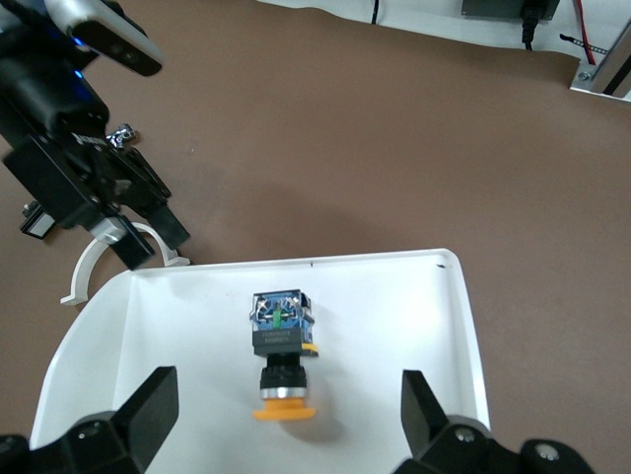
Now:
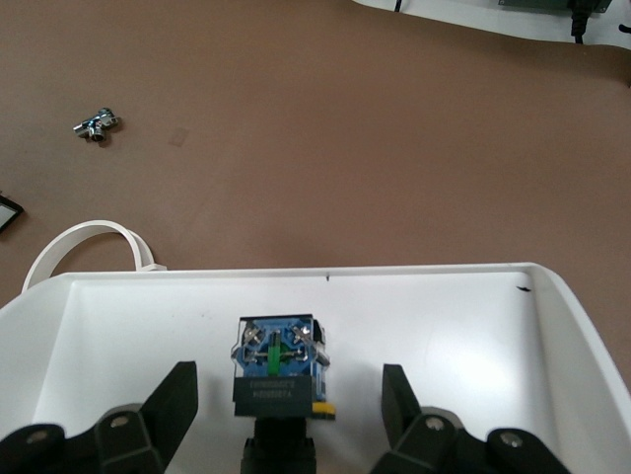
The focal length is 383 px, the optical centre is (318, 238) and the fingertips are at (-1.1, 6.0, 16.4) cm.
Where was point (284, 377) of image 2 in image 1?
[284, 329]
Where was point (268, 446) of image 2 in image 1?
[276, 370]
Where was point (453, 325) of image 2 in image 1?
[395, 293]
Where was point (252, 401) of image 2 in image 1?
[264, 344]
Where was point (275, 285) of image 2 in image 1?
[276, 271]
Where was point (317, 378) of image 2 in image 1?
[305, 329]
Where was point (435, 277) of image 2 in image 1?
[383, 261]
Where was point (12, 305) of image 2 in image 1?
[94, 297]
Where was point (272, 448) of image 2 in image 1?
[279, 371]
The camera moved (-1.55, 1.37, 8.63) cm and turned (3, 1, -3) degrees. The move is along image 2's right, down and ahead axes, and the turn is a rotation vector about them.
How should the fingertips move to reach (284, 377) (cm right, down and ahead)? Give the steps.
Same point in image 1: (284, 329)
Lens distortion: small
Without the rotation = (284, 329) rotated by (-3, -1, 3) degrees = (271, 349)
Parallax in y = 349 - 377 = -28 px
Pixels from centre = 349 - 238 = 111 px
Depth = (focal length · move down - pixels from centre · move ahead) / parallax = (383 · 1.37 - 111 · 8.63) / (-28) = (524.71 - 957.93) / (-28) = -433.22 / (-28) = 15.5 cm
Right of the camera = (x - centre x) · depth / focal length = (284 - 318) · 15.5 / 383 = -1.4 cm
Down from the camera = (y - centre y) · depth / focal length = (377 - 238) · 15.5 / 383 = 5.6 cm
From the fingertips = (right, down, depth) - fingertips = (-1.4, 5.6, 15.5) - (-1.1, 6.0, 16.4) = (-0.3, -0.4, -0.9) cm
Would the fingertips close on that exact spot? yes
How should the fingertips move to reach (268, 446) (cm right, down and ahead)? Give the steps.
Same point in image 1: (276, 370)
Lens distortion: small
Without the rotation = (276, 370) rotated by (-3, -1, 3) degrees = (261, 391)
Parallax in y = 391 - 446 = -55 px
Pixels from centre = 391 - 238 = 153 px
Depth = (focal length · move down - pixels from centre · move ahead) / parallax = (383 · 1.37 - 153 · 8.63) / (-55) = (524.71 - 1320.39) / (-55) = -795.68 / (-55) = 14.5 cm
Right of the camera = (x - centre x) · depth / focal length = (268 - 318) · 14.5 / 383 = -1.9 cm
Down from the camera = (y - centre y) · depth / focal length = (446 - 238) · 14.5 / 383 = 7.9 cm
From the fingertips = (right, down, depth) - fingertips = (-1.9, 7.9, 14.5) - (-1.1, 6.0, 16.4) = (-0.8, 1.9, -1.9) cm
Would the fingertips close on that exact spot? maybe
